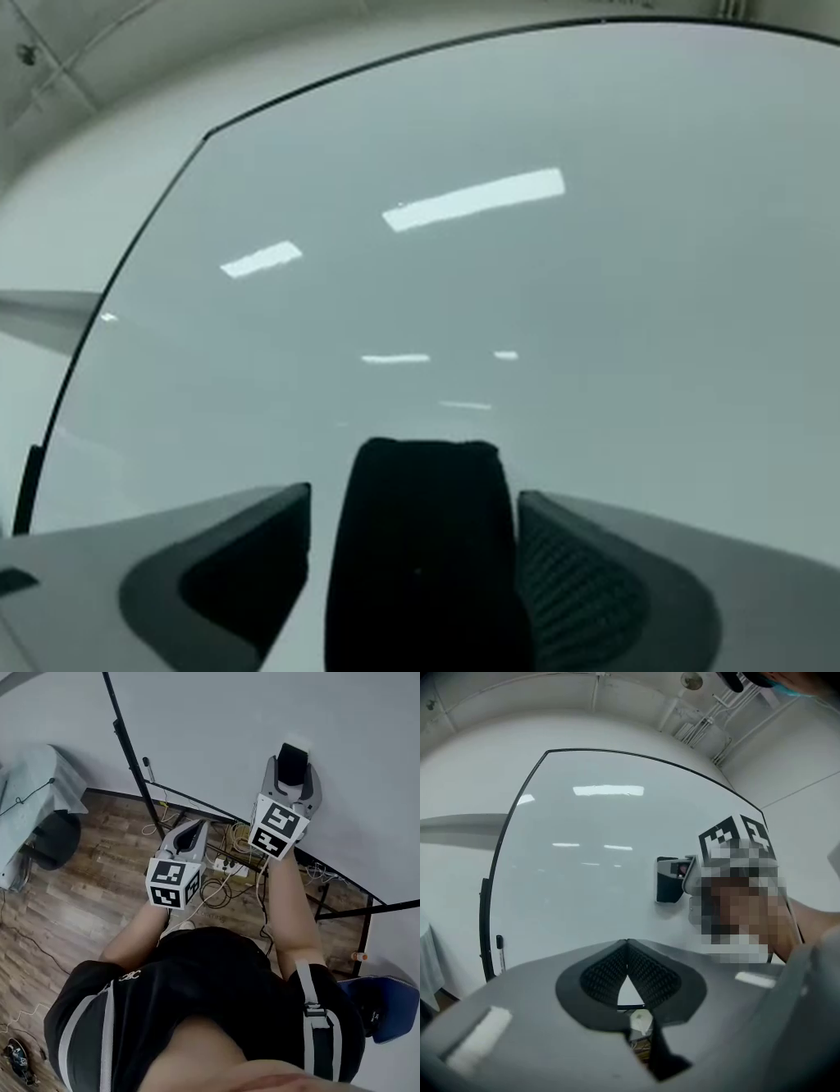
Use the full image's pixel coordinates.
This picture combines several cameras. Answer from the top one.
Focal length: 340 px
distance between point (313, 213) and point (686, 436) (cm): 27
farther one between point (313, 213) and point (237, 102): point (237, 102)
camera-nearest of point (686, 436) and point (692, 109): point (686, 436)
depth reading for point (669, 391) (cm): 12
depth reading for point (472, 442) (cm): 14
camera range to point (152, 339) (cm): 26
